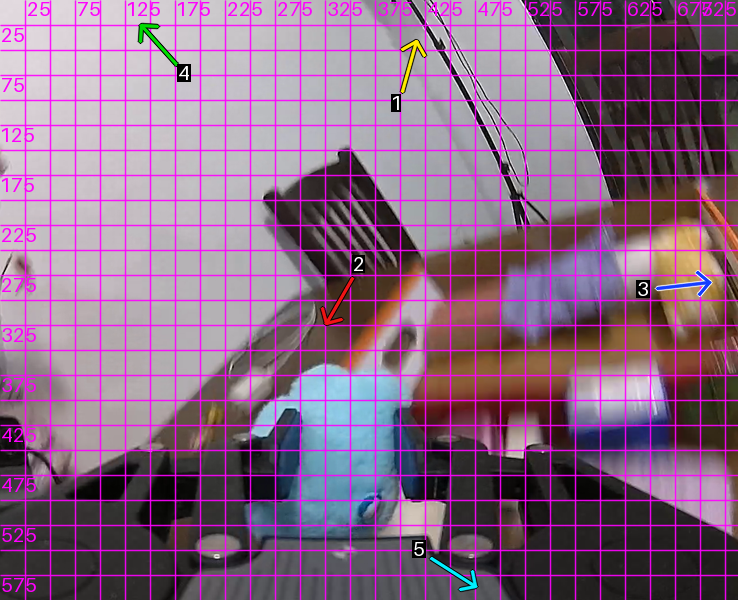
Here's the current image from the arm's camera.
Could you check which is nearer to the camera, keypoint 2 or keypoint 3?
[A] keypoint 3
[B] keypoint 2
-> [A]
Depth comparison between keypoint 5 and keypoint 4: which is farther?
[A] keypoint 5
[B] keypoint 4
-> [B]
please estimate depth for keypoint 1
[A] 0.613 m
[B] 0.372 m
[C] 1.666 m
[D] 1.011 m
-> [C]
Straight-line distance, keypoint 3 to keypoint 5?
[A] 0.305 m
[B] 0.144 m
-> [A]
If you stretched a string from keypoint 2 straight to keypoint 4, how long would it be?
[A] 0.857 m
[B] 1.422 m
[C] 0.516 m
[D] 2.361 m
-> [A]
